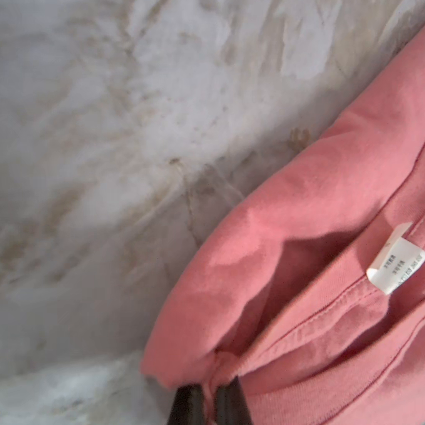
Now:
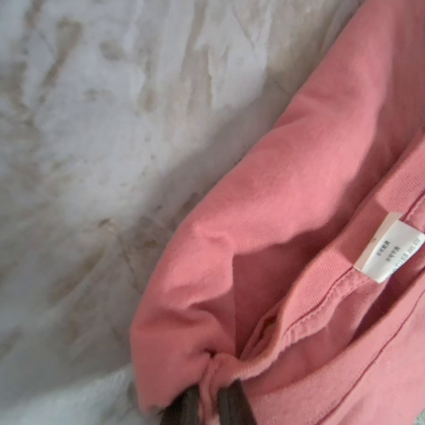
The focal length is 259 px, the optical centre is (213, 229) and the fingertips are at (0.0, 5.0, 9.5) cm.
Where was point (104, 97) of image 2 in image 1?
[193, 42]
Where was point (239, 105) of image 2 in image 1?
[303, 77]
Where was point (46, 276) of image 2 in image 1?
[119, 201]
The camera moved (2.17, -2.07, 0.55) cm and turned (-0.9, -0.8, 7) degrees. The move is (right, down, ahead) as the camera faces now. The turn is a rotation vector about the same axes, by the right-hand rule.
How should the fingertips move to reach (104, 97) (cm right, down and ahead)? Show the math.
In image 1: (193, 42)
Lens distortion: small
With the camera's turn undone = (193, 42) rotated by (0.9, 0.8, -7) degrees = (173, 40)
Parallax in x = 173 - 104 = 69 px
Pixels from centre = 173 - 213 = -40 px
Depth = (focal length × move right - pixels from centre × move ahead) / parallax = (259 × 2.17 - (-40) × 0.55) / 69 = (562.03 - (-22)) / 69 = 584.03 / 69 = 8.5 cm
Right of the camera ≈ -3.6 cm
Down from the camera ≈ -4.1 cm
From the fingertips = (right, down, depth) - fingertips = (-3.6, -4.1, 8.5) - (0.0, 5.0, 9.5) = (-3.6, -9.1, -1.0) cm
Between the fingers? no
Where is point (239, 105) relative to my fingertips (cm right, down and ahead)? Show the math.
In image 1: (303, 77)
Lens distortion: small
With the camera's turn undone = (303, 77) rotated by (0.9, 0.8, -7) degrees = (288, 61)
Parallax in x = 288 - 239 = 49 px
Pixels from centre = 288 - 213 = 75 px
Depth = (focal length × move right - pixels from centre × move ahead) / parallax = (259 × 2.17 - 75 × 0.55) / 49 = (562.03 - 41.25) / 49 = 520.78 / 49 = 10.6 cm
Right of the camera ≈ 1.0 cm
Down from the camera ≈ -4.8 cm
From the fingertips = (right, down, depth) - fingertips = (1.0, -4.8, 10.6) - (0.0, 5.0, 9.5) = (1.0, -9.8, 1.1) cm
Between the fingers? no
